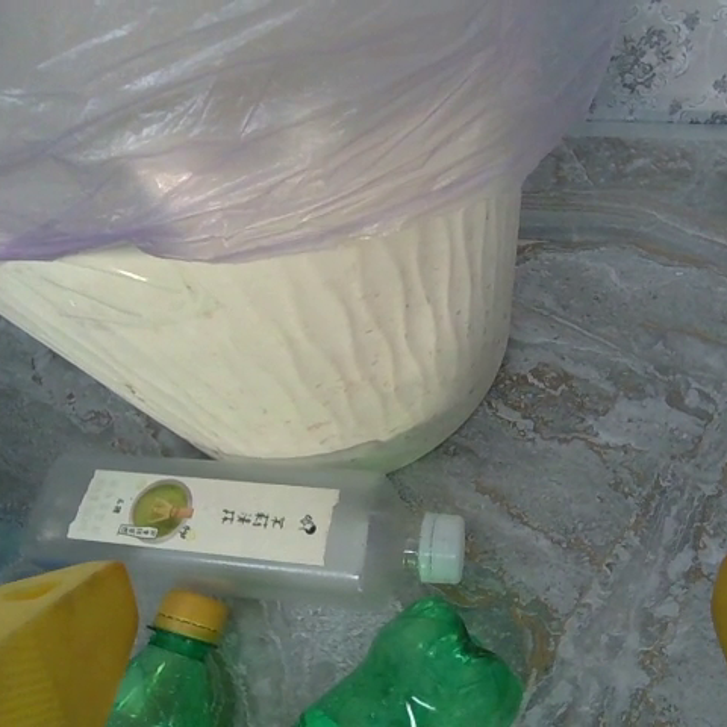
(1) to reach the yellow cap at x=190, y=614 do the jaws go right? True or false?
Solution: false
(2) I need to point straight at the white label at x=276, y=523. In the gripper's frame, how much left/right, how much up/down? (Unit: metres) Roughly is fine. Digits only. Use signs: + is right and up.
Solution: (-0.06, -0.10)
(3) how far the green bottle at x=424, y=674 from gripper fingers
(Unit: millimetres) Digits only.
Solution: 150
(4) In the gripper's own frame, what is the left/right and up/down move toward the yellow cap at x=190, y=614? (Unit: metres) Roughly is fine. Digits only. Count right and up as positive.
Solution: (-0.10, -0.14)
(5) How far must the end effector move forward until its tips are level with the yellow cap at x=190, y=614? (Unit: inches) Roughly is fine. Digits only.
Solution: 5
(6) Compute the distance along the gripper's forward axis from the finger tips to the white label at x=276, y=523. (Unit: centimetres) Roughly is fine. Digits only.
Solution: 13
